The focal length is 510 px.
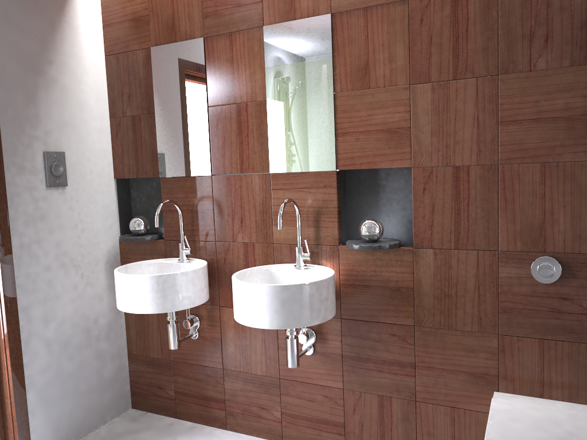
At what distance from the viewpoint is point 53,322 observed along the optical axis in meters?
2.37

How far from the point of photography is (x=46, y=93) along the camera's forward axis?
91.5 inches

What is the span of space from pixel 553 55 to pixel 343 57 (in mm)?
768

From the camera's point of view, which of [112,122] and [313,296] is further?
[112,122]

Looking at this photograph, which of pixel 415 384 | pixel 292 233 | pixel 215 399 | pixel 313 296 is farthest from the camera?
pixel 215 399

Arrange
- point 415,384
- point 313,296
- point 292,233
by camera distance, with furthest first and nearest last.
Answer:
point 292,233, point 415,384, point 313,296

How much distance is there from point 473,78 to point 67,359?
2.19m

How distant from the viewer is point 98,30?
259 centimetres

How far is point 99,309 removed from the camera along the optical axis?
261 cm

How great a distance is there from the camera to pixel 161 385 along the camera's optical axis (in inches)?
106

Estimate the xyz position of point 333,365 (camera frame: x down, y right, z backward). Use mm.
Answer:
(641, 178, -2233)

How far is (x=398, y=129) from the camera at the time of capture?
1.99m

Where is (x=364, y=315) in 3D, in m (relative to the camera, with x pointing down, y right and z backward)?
(0.40, 0.30, -2.14)

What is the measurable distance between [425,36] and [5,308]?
2.04m

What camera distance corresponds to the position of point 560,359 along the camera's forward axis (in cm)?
182

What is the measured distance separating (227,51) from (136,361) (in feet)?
5.55

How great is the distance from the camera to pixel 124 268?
2385 mm

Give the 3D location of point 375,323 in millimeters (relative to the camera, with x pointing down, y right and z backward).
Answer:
(432, 341, -2125)

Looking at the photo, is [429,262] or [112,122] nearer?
[429,262]

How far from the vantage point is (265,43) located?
2.21 meters

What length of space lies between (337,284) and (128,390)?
1.42m

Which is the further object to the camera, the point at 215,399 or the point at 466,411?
the point at 215,399

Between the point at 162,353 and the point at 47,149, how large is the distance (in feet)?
3.83
